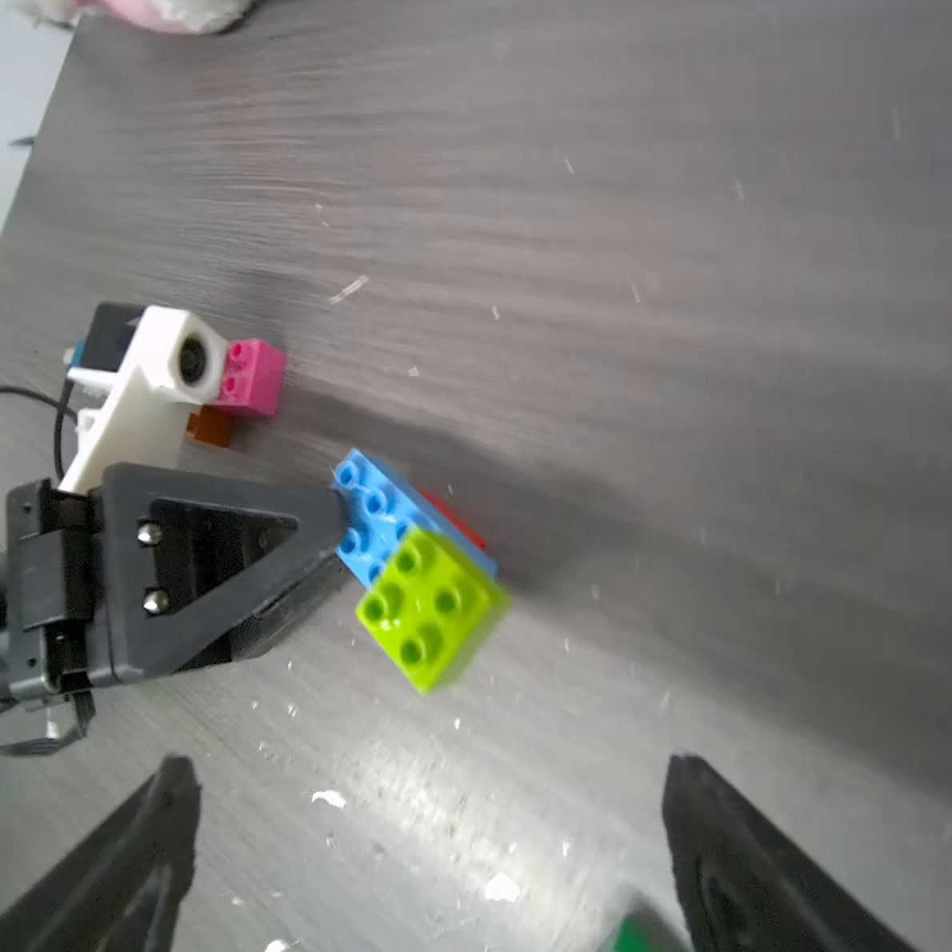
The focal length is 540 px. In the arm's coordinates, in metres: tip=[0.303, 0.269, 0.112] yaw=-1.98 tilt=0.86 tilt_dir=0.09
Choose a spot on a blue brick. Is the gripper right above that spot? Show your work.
Blue brick: at (370, 512)
Where the gripper would land: (597, 716)
Gap right in the image ≈ -0.059 m
Gap up in the image ≈ 0.059 m
Image right, in the arm's axes = (cos(yaw), sin(yaw)) = (cos(-1.98), sin(-1.98)) = (-0.398, -0.917)
Image up, in the arm's axes = (-sin(yaw), cos(yaw)) = (0.917, -0.398)
Move = gap right × image right + gap up × image up = -0.059 × (-0.398, -0.917) + 0.059 × (0.917, -0.398) = (0.078, 0.031) m
Target = tip + move = (0.303, 0.269) + (0.078, 0.031) = (0.381, 0.300) m
Length of the move = √(0.078² + 0.031²) = 0.084 m
Lined up (within 0.02 m)? 0.084 ≥ 0.02, so no
